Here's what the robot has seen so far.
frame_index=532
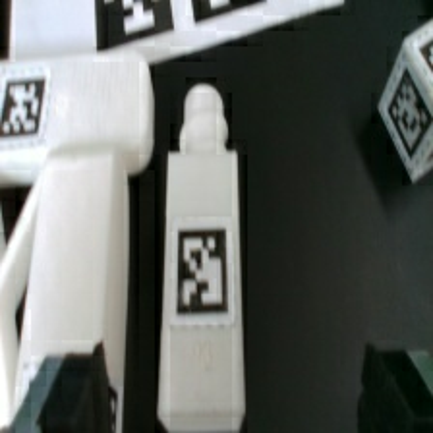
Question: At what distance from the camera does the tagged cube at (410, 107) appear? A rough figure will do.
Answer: 158 mm

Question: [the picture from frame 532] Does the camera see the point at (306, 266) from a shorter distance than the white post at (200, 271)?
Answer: no

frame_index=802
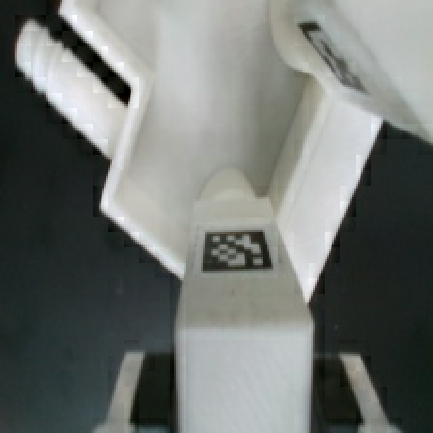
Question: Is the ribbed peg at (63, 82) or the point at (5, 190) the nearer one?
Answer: the ribbed peg at (63, 82)

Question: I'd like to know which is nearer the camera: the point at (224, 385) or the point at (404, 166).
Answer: the point at (224, 385)

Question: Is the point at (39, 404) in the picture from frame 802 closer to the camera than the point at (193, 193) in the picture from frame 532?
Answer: no

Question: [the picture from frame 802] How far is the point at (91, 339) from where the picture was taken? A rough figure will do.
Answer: 167 mm

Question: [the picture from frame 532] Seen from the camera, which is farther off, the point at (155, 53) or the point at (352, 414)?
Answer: the point at (155, 53)

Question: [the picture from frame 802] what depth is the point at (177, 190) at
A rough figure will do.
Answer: 152 mm

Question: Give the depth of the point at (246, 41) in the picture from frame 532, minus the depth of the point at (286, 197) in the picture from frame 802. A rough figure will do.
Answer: 65 mm

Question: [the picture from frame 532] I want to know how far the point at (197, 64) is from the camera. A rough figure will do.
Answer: 188 mm

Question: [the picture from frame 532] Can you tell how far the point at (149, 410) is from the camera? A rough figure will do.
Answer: 138 mm

